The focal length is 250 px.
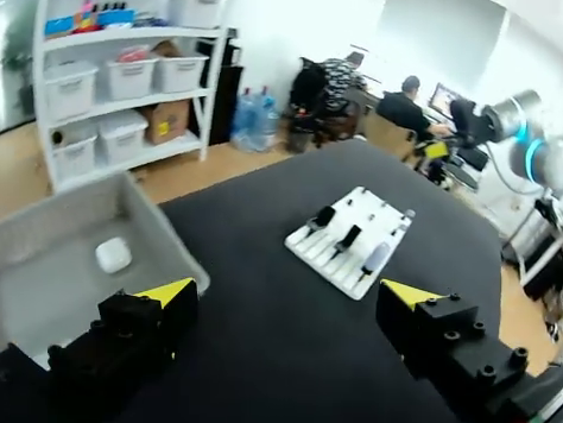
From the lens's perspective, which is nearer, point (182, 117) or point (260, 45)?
point (182, 117)

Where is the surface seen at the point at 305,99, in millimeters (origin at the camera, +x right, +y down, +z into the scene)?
(239, -1108, 2297)

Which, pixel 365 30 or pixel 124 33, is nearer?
pixel 124 33

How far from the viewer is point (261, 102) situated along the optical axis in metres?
2.024

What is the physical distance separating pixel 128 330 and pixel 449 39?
3293 millimetres

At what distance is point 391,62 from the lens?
2279mm

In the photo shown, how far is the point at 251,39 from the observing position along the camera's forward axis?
1.869m

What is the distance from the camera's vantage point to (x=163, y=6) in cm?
111.4

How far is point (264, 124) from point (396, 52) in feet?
6.462

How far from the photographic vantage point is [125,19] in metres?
0.810

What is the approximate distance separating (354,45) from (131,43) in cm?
244.3

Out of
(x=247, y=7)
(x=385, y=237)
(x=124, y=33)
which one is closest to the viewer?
(x=385, y=237)

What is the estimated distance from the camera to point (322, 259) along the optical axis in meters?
0.400

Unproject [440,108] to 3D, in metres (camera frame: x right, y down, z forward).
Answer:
(1.731, -1.087, 2.158)

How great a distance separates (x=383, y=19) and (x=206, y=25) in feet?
8.004

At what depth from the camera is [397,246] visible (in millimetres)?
479

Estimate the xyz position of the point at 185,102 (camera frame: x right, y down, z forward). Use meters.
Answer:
(-0.693, -0.767, 1.581)

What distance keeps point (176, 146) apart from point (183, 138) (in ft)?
0.433

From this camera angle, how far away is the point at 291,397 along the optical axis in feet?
0.766

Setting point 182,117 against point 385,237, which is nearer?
point 385,237

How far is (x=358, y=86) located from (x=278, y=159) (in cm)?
112.4

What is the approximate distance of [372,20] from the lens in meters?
2.360

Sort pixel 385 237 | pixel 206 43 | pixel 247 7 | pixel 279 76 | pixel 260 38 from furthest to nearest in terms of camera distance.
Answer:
pixel 279 76
pixel 260 38
pixel 247 7
pixel 206 43
pixel 385 237
